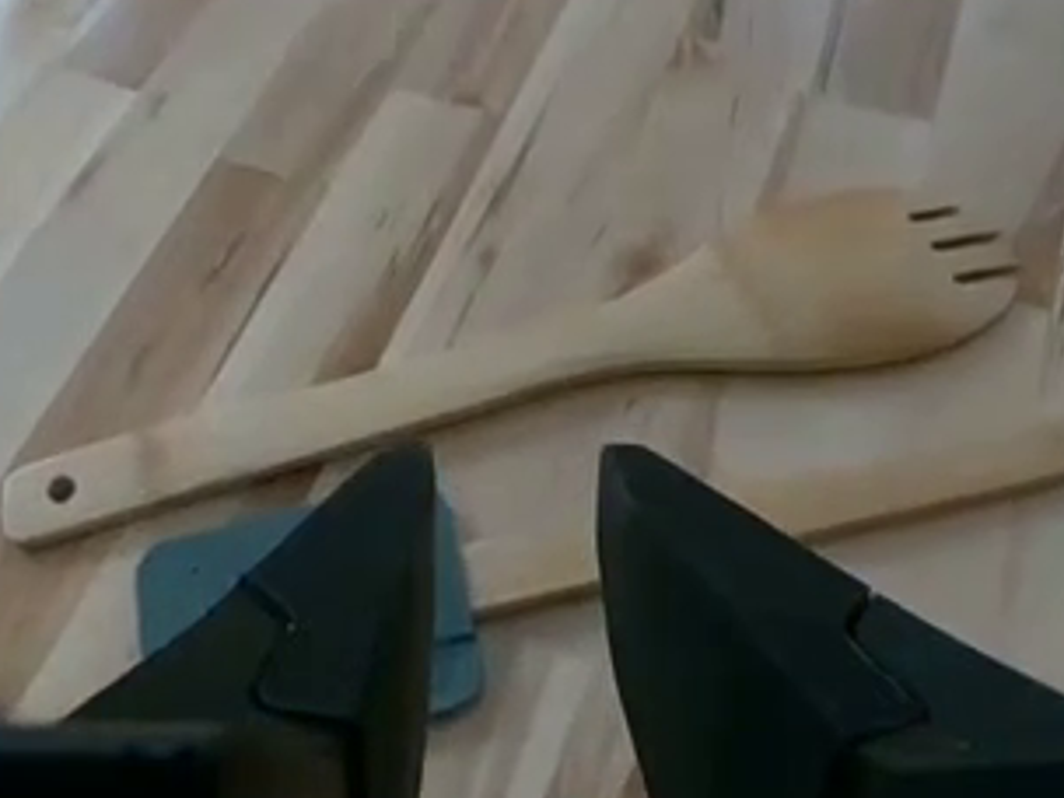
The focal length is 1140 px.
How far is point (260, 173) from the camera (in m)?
0.39
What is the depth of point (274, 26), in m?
0.43
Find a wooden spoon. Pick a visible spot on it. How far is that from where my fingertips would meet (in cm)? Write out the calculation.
Where the fingertips would meet: at (508, 505), depth ~ 11.0 cm
Wooden spoon: at (859, 278), depth ~ 32.8 cm
Forward = object depth - fingertip depth = 32.8 - 11.0 = 21.8 cm
Right of the fingertips ~ 12.2 cm
Down from the fingertips ~ -2.8 cm
Distance = sqrt(forward**2 + right**2 + down**2) = sqrt(21.8**2 + 12.2**2 + (-2.8)**2) = 25.1 cm
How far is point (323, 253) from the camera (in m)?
0.37
